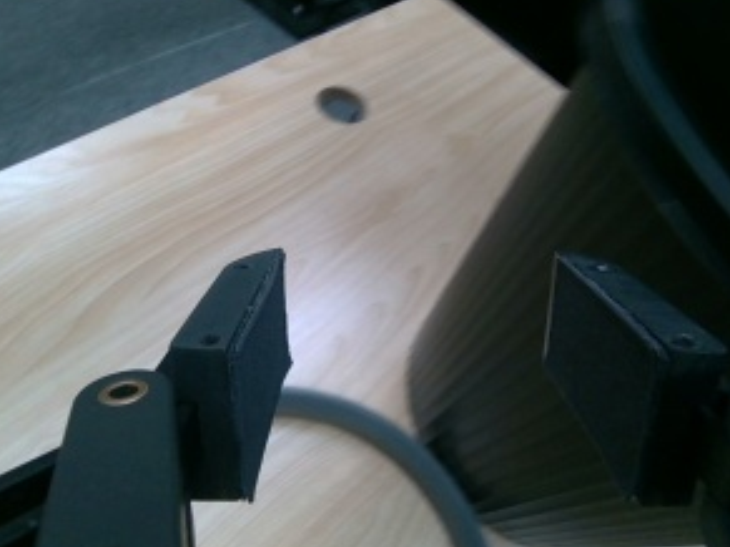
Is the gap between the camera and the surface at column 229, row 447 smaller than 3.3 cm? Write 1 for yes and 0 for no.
0
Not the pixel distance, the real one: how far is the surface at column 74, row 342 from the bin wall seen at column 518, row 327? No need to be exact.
Approximately 26 cm.
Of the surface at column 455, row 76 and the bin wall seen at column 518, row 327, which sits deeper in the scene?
The surface at column 455, row 76.
